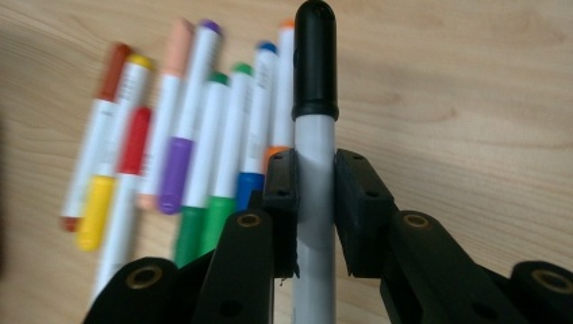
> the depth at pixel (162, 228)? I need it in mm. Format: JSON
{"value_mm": 188}
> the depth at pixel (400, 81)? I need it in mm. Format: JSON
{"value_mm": 184}
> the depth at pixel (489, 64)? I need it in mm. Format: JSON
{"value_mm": 177}
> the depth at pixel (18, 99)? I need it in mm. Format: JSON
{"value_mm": 236}
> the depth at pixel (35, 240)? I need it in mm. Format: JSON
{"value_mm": 203}
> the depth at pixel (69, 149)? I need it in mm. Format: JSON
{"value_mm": 216}
